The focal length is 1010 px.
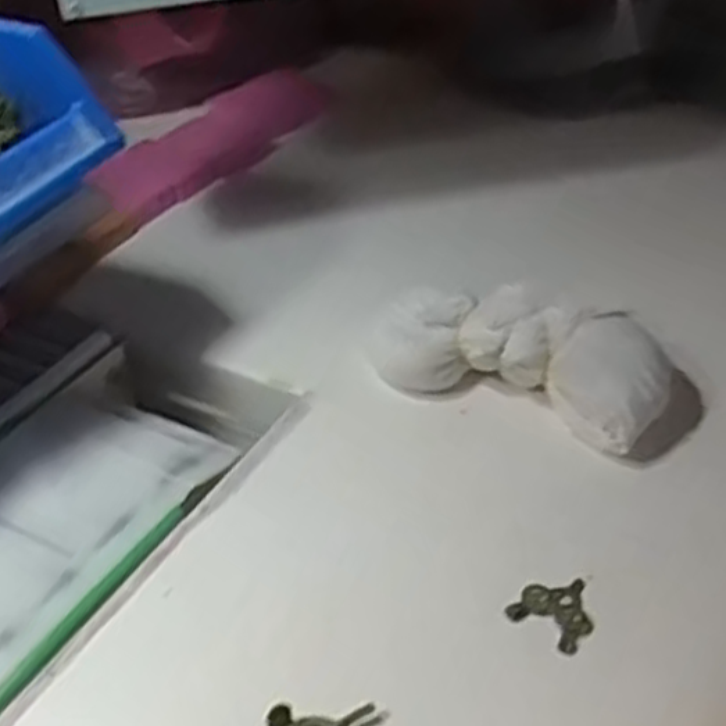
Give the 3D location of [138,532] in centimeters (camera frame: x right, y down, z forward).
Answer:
(-10.7, 8.1, 47.5)

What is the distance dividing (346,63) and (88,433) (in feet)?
1.61

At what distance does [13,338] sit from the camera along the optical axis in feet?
2.01

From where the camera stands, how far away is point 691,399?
53.4 centimetres

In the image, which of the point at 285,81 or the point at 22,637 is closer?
the point at 22,637

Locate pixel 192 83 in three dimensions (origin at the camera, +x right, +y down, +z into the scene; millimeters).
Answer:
(-143, -233, 853)

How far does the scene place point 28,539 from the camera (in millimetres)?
470

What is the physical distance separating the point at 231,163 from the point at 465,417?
339 mm

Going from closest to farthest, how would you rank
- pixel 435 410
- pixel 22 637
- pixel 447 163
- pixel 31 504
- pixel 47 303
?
pixel 22 637 < pixel 31 504 < pixel 435 410 < pixel 47 303 < pixel 447 163

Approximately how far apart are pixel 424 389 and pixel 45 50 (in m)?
0.26

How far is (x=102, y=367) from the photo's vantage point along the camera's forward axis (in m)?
0.61

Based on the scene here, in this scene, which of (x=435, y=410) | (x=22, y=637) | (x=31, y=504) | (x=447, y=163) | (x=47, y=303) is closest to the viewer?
(x=22, y=637)

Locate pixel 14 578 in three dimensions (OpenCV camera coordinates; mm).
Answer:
(-160, 99, 453)

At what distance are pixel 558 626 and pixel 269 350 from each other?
0.24m

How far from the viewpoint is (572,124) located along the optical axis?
0.79 meters

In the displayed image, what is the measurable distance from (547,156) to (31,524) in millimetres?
505

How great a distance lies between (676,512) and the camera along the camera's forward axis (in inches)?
19.05

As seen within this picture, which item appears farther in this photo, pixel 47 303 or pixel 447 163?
pixel 447 163

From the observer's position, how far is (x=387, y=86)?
912 millimetres

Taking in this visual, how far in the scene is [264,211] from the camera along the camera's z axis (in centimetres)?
68.9

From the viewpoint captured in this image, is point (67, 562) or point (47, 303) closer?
point (67, 562)

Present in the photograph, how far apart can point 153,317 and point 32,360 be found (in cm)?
7.8

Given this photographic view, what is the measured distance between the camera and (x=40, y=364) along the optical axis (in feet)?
1.97
